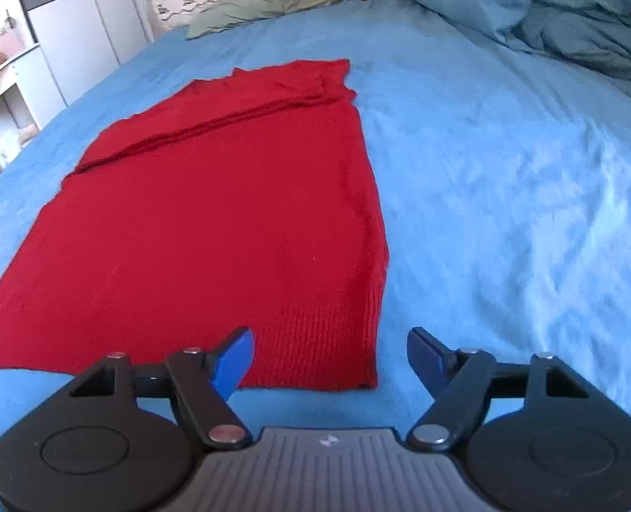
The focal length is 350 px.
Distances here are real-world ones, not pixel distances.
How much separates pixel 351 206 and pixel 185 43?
1301 millimetres

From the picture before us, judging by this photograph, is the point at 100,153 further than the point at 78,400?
Yes

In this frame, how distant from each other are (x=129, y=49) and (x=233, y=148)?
5.471ft

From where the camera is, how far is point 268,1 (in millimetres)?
1053

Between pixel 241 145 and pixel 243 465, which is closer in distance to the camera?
pixel 243 465

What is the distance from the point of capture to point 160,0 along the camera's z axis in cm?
127.8

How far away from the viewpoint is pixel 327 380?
16.1cm

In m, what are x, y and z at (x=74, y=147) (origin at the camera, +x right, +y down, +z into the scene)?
(-0.477, -0.213, 0.542)

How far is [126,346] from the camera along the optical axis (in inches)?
7.64

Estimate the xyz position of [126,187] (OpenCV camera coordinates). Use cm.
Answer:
(-20.8, -7.6, 33.8)

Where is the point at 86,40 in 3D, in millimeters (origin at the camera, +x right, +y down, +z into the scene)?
(-1026, -955, 1065)

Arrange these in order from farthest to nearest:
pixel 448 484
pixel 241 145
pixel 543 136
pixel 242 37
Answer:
pixel 242 37 → pixel 241 145 → pixel 543 136 → pixel 448 484

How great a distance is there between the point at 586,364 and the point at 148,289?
0.279m

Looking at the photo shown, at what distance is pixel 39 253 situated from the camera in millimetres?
295

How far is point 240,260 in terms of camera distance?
8.85 inches

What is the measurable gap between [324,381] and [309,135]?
9.49 inches

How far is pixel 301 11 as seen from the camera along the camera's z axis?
1046 mm

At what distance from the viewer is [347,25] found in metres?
0.689

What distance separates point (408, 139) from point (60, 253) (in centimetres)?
35.1

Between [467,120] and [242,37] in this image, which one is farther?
[242,37]

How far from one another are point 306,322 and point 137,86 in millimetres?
894

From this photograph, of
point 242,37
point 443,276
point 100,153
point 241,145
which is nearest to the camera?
point 443,276

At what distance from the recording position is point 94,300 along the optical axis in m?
0.226
